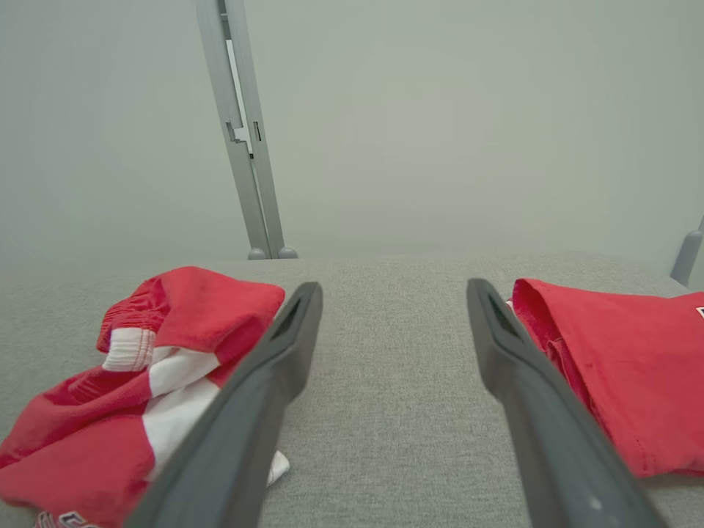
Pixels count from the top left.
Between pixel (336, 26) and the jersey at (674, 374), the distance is sixty-seven centimetres.
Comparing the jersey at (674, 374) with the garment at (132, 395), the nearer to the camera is the garment.
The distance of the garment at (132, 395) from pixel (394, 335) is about nineteen centimetres.
